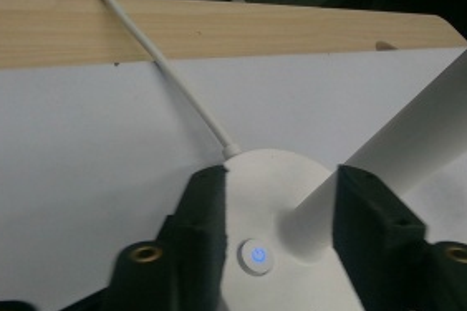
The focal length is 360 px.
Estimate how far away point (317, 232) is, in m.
0.148
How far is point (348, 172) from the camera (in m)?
0.095
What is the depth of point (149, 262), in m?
0.069
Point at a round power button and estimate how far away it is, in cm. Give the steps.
Pixel: (254, 252)
Endpoints: (246, 241), (263, 273)
Size in the image = √((263 - 246)² + (273 - 241)²) = 36 px
Real size ≈ 1.5 cm
Depth = focal length · real size / size in the image = 360 · 1.5 / 36 = 15.0 cm
